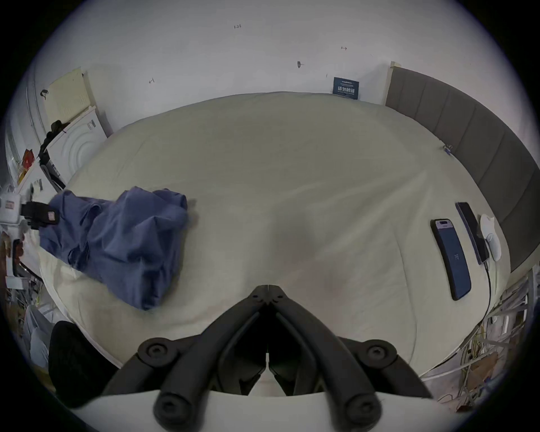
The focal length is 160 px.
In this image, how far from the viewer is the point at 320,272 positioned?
0.531 ft

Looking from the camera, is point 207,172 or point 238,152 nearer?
point 207,172

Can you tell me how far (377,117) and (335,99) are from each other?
26.8 centimetres

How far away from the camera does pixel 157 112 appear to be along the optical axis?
0.819 metres

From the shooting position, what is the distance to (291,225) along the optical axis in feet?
0.650

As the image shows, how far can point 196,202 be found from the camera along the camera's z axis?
0.743 ft

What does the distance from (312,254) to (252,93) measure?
38.01 inches

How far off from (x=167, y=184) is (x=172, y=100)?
1023 millimetres

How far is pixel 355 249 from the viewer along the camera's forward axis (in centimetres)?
17.5

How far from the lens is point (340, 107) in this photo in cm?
51.5

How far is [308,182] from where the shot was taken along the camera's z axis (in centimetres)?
24.2

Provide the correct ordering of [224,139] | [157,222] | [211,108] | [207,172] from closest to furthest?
[157,222], [207,172], [224,139], [211,108]

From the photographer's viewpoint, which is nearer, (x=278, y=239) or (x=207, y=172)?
(x=278, y=239)

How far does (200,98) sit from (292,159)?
979mm

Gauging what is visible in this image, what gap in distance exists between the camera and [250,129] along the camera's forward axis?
37.0 centimetres

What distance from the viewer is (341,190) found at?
23.1 centimetres

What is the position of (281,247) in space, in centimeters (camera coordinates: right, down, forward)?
(1.2, 3.6, 18.1)

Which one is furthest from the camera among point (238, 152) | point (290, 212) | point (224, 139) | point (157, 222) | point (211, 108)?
point (211, 108)

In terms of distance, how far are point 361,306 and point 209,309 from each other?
16.0 cm

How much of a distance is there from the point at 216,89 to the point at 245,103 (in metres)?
0.446

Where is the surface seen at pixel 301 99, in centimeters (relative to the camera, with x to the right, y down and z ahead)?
(14.3, -52.7, 58.7)

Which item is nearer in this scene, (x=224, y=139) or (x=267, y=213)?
(x=267, y=213)

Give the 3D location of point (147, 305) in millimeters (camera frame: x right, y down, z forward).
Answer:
(-134, 97, 123)
